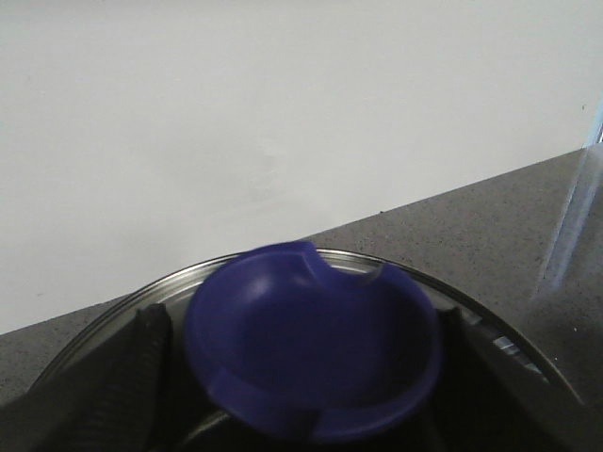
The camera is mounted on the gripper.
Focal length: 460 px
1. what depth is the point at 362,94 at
424 millimeters
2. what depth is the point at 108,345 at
88 millimeters
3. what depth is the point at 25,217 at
327 millimeters
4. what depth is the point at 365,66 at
411 millimeters
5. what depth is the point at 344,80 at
407 millimeters
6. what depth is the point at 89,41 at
296 millimeters
